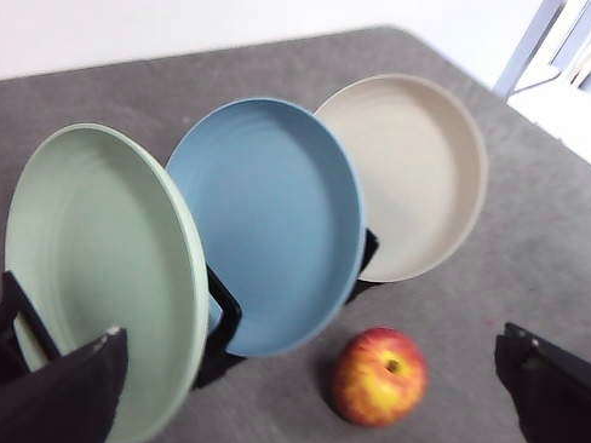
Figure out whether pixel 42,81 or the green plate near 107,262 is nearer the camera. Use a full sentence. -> In the depth comparison of the green plate near 107,262 and pixel 42,81, the closer one is the green plate near 107,262.
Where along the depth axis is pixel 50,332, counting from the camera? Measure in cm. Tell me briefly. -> In camera coordinates, pixel 50,332 has a depth of 39.3cm.
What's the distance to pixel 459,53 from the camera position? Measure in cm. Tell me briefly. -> Pixel 459,53 is at a depth of 133.2cm.
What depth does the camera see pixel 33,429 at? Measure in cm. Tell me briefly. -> Pixel 33,429 is at a depth of 9.5cm.
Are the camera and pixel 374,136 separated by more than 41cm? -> Yes.
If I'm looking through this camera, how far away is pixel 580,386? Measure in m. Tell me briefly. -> From the viewpoint of this photo, pixel 580,386 is 0.098m away.
